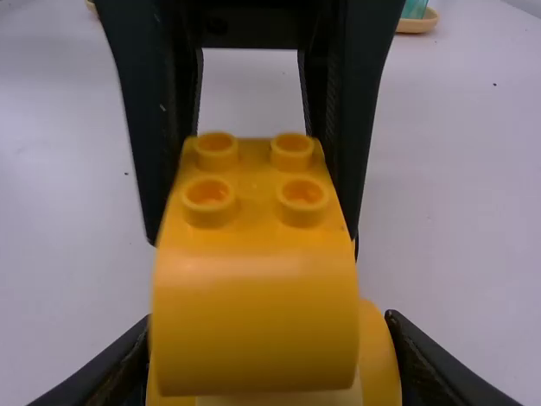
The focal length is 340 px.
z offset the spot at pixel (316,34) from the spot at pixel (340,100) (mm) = 31
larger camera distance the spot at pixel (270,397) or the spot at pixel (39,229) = spot at pixel (39,229)
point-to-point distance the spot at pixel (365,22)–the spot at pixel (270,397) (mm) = 78
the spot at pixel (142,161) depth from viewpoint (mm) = 66
